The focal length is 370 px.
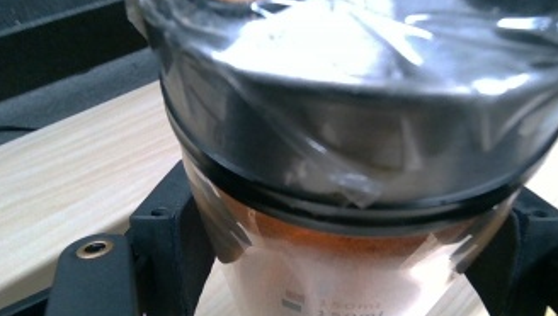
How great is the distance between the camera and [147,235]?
0.247ft

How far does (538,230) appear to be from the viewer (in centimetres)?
7.0

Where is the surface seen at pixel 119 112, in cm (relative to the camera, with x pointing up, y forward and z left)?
(5.2, 43.8, 18.4)

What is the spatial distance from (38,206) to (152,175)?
104mm

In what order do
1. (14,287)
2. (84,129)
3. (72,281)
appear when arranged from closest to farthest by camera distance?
(72,281)
(14,287)
(84,129)

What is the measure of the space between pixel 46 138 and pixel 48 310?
420 mm

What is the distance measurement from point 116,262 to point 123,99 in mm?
428

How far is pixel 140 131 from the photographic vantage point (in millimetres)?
418

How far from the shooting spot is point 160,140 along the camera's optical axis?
412 millimetres

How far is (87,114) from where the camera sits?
1.441 ft

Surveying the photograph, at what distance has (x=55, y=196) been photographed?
0.363m

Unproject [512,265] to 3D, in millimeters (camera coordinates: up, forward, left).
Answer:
(-22, 73, -48)

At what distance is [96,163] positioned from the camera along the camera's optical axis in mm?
389

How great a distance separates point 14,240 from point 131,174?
11.0cm

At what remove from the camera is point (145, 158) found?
0.394 m

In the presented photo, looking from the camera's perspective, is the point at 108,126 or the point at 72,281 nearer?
the point at 72,281

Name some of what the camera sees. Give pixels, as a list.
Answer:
- jar [364, 209]

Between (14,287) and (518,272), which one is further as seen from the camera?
(14,287)
